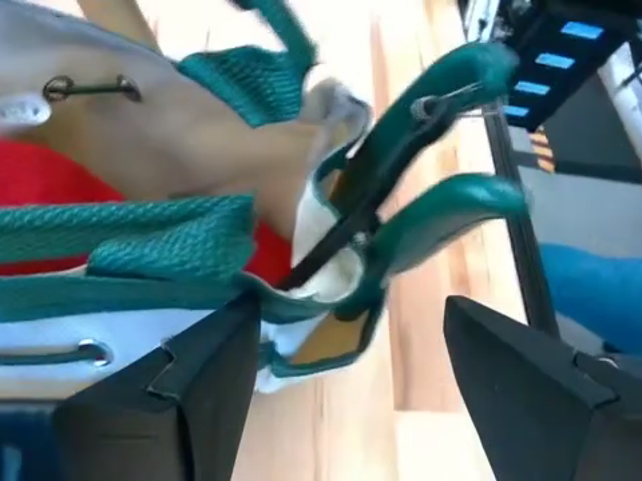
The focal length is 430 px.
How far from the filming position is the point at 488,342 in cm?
8.4

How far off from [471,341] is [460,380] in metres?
0.012

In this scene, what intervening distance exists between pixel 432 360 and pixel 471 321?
17.4 centimetres

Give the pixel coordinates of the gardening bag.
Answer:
[150,254]

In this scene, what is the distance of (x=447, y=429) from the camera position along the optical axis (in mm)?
236

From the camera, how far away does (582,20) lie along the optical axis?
1.631 feet

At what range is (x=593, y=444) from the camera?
0.058 metres

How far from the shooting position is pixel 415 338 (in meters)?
0.257

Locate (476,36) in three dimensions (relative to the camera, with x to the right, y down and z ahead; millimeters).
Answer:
(146, -192, 409)

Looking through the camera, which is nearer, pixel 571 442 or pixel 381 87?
pixel 571 442

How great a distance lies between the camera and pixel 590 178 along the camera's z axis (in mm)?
1645

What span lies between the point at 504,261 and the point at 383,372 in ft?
0.400

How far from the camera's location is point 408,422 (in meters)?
0.234

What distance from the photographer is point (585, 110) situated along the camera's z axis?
1.845m

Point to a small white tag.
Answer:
(16, 110)

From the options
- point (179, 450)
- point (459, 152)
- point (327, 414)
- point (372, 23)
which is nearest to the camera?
point (179, 450)

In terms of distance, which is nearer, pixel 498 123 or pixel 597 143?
pixel 498 123

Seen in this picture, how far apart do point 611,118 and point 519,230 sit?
6.453 feet

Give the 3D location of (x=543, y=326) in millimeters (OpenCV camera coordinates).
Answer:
(145, 56, 282)
